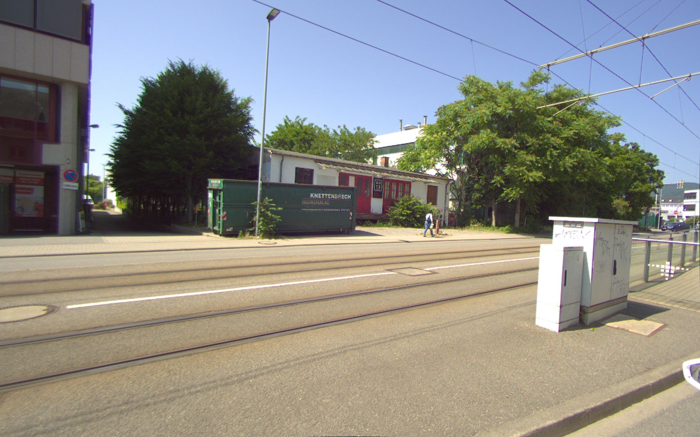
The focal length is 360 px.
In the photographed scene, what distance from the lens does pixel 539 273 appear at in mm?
4498

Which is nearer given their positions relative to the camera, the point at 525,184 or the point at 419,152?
the point at 525,184

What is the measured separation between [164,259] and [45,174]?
18871mm

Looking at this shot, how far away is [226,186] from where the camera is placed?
15.3 meters

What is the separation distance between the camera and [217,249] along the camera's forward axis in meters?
11.5

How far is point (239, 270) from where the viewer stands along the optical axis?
735 centimetres

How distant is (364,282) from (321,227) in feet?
39.2

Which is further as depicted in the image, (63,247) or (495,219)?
(495,219)

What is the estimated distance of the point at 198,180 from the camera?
70.5ft

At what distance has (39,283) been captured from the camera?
570cm

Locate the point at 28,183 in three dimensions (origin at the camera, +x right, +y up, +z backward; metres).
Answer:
(-18.42, 2.05, -20.40)

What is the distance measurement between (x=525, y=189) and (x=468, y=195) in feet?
18.9

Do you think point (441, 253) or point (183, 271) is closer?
point (183, 271)

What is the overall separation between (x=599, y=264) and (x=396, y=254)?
6410 millimetres

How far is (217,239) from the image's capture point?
45.8 feet

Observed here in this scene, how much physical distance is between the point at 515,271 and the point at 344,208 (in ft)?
37.9

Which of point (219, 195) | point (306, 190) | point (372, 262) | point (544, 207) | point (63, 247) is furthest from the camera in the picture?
point (544, 207)

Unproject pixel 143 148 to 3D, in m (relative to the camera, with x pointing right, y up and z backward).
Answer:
(-13.20, 4.42, -22.65)

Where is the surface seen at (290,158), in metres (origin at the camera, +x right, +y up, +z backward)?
(-3.96, 3.82, -22.78)

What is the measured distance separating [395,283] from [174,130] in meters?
17.4

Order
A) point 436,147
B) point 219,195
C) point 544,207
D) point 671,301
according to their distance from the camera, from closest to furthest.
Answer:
point 671,301
point 219,195
point 436,147
point 544,207

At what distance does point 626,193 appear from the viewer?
43953 millimetres

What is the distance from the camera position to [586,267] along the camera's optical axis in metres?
4.66
